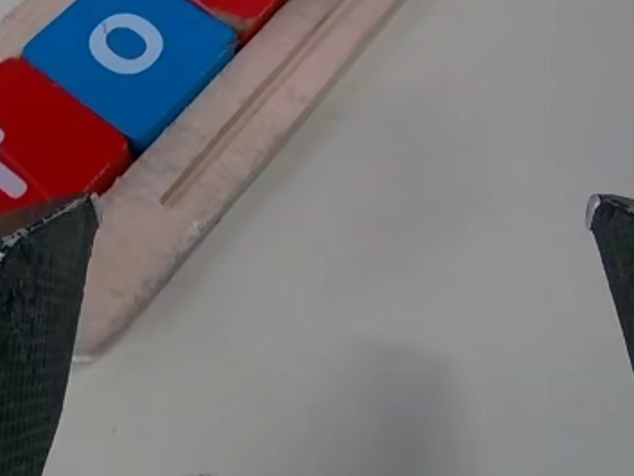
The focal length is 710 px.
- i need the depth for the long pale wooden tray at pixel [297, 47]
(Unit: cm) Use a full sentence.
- The image puts the long pale wooden tray at pixel [297, 47] at a depth of 14.5 centimeters.
